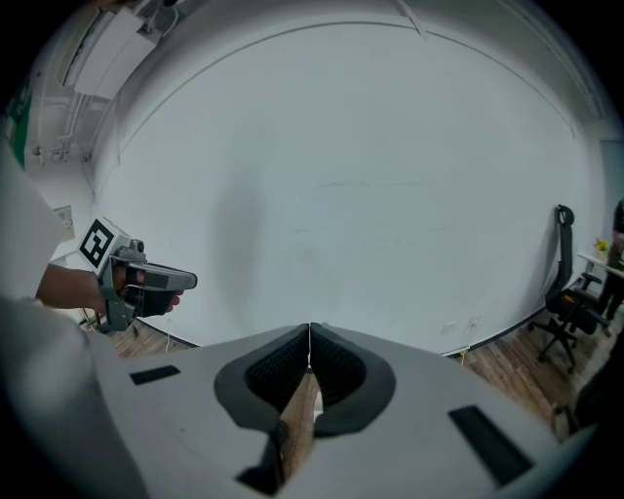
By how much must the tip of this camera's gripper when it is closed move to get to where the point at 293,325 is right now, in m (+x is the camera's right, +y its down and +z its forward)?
(-0.083, 0.351, 0.649)

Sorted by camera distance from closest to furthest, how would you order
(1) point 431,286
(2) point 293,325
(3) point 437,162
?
(3) point 437,162 < (1) point 431,286 < (2) point 293,325

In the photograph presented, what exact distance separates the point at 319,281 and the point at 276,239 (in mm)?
265

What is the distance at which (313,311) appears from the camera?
0.706m

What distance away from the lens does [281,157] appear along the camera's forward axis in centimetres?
52.5

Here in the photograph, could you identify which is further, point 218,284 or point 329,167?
point 218,284

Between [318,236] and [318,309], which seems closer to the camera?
[318,236]

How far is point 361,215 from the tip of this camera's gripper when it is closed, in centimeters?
51.9

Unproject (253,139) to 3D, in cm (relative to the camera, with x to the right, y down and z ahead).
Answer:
(-24.4, -47.4, 51.6)

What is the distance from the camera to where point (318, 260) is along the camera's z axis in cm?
62.6

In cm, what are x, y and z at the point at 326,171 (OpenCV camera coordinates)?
(5.9, -30.5, 51.7)

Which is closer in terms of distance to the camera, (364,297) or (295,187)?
(295,187)

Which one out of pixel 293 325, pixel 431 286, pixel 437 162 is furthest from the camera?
pixel 293 325

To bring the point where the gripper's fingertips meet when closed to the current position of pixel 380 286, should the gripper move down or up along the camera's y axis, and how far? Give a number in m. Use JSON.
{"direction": "down", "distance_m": 0.102}

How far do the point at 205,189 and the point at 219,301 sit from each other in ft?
2.114

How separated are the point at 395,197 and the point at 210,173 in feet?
2.728

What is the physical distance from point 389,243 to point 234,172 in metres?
0.729

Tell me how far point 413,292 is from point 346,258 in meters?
0.374

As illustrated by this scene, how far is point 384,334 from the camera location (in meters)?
0.688

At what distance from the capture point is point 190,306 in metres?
0.878

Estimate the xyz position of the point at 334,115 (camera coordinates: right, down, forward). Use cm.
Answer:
(9.4, -52.5, 44.6)

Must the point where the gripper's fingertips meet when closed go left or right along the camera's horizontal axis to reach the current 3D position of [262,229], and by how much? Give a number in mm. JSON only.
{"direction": "left", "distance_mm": 201}

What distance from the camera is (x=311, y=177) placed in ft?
1.749

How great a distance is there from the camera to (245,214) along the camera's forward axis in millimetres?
615

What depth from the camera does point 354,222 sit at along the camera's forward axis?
0.557 metres

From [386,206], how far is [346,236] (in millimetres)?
197

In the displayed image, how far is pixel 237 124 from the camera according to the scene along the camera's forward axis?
19.72 inches
